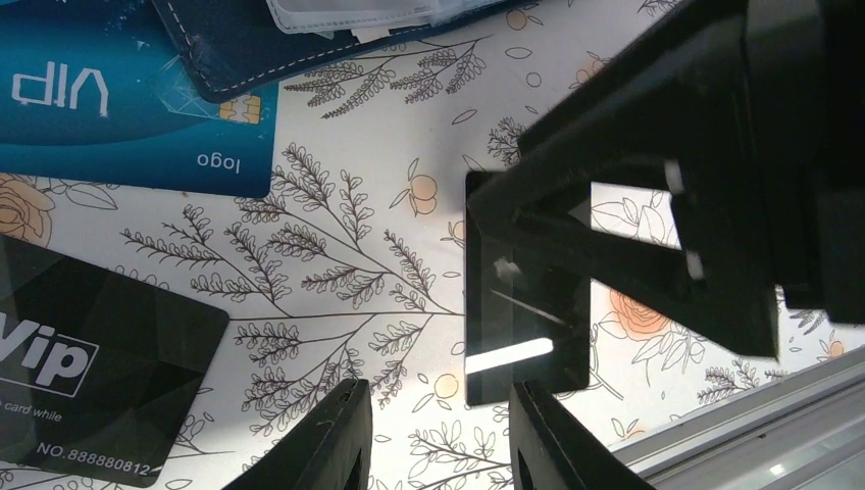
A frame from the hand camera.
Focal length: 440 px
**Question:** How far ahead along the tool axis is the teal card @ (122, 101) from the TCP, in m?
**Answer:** 0.053 m

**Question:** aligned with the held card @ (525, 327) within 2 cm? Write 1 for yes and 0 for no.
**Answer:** 0

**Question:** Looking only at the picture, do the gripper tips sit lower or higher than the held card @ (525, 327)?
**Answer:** lower

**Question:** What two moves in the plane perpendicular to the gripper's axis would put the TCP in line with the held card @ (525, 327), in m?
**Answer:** 0.032 m to the right, 0.027 m down

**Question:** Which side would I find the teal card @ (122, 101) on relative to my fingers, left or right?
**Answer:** left

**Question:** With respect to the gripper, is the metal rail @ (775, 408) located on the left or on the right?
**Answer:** right

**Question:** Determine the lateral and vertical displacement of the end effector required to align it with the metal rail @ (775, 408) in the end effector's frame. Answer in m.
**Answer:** 0.165 m to the right, 0.093 m down

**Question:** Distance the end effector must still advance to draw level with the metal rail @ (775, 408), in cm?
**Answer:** 9.2 cm

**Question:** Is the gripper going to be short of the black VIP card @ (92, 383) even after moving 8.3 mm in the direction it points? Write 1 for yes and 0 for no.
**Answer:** 1

